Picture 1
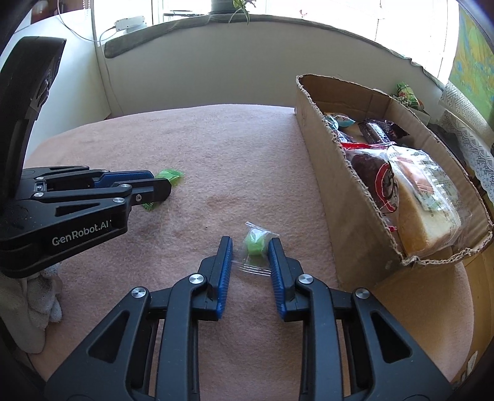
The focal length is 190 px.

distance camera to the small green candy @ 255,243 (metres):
0.117
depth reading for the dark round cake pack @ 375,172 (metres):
0.100
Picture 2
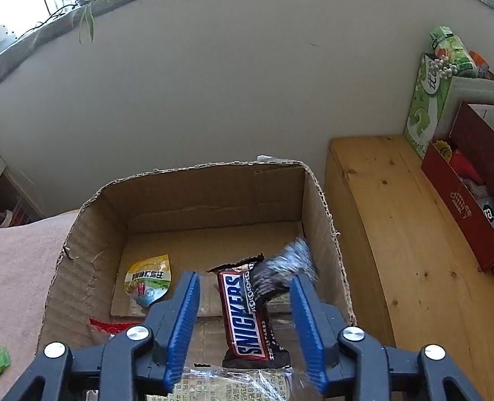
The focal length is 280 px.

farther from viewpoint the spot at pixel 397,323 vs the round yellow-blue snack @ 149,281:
spot at pixel 397,323
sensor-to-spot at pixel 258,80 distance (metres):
0.559
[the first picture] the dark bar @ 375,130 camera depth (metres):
0.191
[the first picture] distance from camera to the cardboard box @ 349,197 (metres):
0.093
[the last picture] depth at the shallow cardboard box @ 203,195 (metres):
0.212
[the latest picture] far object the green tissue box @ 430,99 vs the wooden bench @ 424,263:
green tissue box
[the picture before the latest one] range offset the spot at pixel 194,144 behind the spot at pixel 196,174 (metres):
0.031
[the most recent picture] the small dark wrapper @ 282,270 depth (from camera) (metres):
0.168
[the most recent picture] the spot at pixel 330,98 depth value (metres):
0.600
